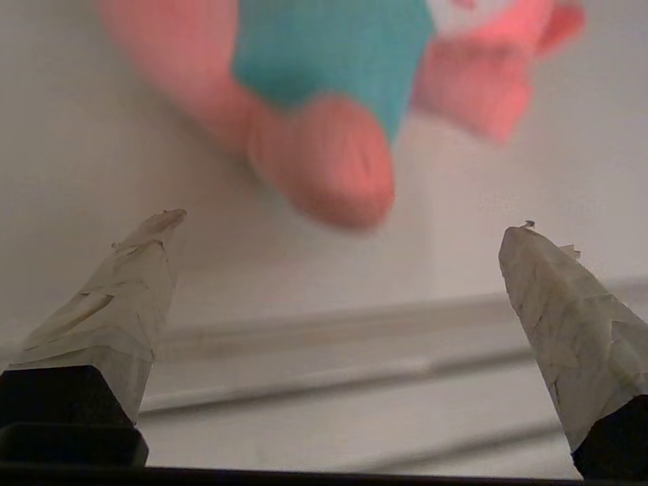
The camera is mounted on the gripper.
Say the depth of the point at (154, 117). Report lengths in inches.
9.0 inches
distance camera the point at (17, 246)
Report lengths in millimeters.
200 millimeters
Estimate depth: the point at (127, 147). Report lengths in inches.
8.8 inches
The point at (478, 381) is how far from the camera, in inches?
10.2 inches
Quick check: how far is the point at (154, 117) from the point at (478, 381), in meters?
0.236 meters
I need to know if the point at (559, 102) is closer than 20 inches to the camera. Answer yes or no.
yes
